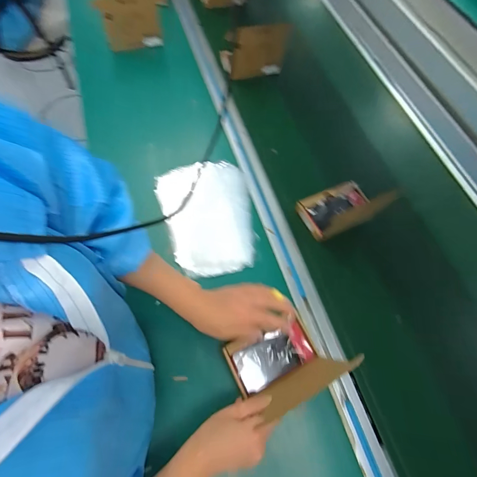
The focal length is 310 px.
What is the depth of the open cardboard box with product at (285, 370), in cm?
42.9
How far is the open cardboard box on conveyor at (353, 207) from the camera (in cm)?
56.2
